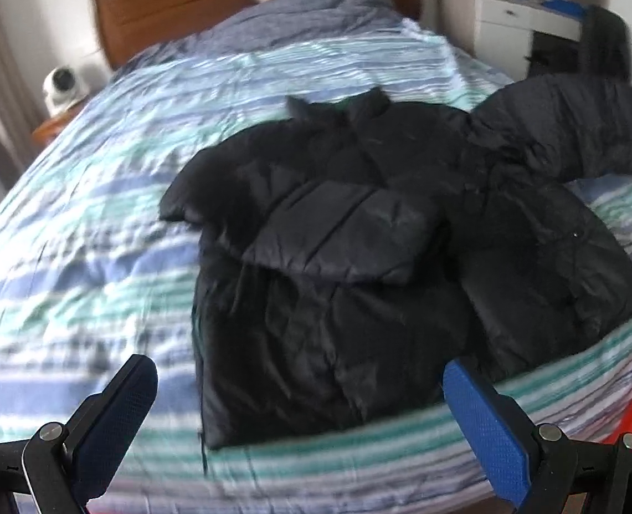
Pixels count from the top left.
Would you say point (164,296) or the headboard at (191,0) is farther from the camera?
The headboard at (191,0)

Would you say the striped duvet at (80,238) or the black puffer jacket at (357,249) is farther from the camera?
The striped duvet

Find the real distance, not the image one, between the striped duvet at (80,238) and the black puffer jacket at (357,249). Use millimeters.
441 millimeters

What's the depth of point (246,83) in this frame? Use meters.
0.910 meters

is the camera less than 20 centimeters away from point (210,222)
No

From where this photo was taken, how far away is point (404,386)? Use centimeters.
22.9 centimeters

